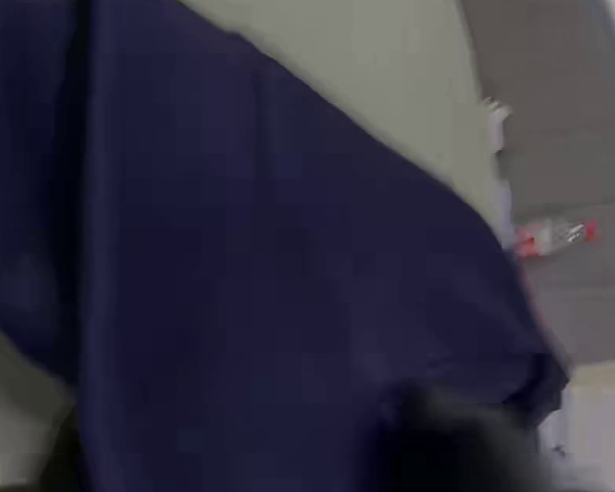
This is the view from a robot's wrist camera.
Input: How far away does the spot at [613, 298] sit from the point where this was shot? Tell me briefly.
Output: Roughly 74.6 cm from the viewpoint.
Input: What's nearer the camera in this picture, the spot at [601, 331] or the spot at [412, 18]? Tell me briefly.
Output: Looks like the spot at [412, 18].
Input: Please tell me the depth of the spot at [513, 55] as seen from the camera. Tell me briefly.
Output: That's 87.5 cm.
Input: is the camera less than 40 cm away from the spot at [534, 226]
True or false?
Output: False
Input: If you measured straight from the spot at [412, 18] to the spot at [613, 298] with a ruler, what would you get? Tell me briefly.
Output: It comes to 67.2 cm.
Input: Quick check: how far is the spot at [513, 55] from the spot at [501, 29]? Tell me briefly.
Output: My estimate is 7.9 cm.
Input: Report the depth value at the spot at [566, 116]. Tell me briefly.
Output: It's 81.1 cm away.
